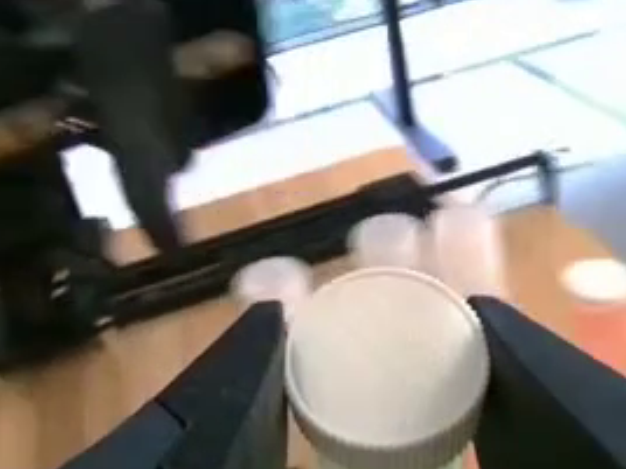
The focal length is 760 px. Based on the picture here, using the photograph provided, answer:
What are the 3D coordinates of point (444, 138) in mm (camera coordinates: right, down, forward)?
(477, -348, 2728)

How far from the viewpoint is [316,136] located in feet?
9.628

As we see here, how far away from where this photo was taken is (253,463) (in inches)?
2.85

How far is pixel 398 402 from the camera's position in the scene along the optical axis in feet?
0.301

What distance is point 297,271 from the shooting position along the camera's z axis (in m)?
0.340

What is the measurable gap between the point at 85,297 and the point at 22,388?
0.303 ft

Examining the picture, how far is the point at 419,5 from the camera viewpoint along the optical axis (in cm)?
383.3

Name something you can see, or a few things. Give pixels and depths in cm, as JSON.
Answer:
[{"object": "white cap", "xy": [388, 367], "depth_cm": 9.4}]

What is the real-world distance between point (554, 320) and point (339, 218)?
0.392 meters

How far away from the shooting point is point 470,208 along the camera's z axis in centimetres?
36.0

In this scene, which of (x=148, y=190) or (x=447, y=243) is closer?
(x=148, y=190)

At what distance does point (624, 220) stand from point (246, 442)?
7.319ft

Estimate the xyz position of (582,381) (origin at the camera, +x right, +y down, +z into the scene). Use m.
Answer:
(0.028, 0.015, 0.079)

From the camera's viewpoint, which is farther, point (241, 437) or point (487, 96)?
point (487, 96)

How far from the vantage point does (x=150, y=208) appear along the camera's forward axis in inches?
7.47

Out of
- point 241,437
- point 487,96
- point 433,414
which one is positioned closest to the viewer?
point 241,437

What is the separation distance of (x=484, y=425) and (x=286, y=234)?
65.7cm

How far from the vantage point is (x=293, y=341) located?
9.7 cm
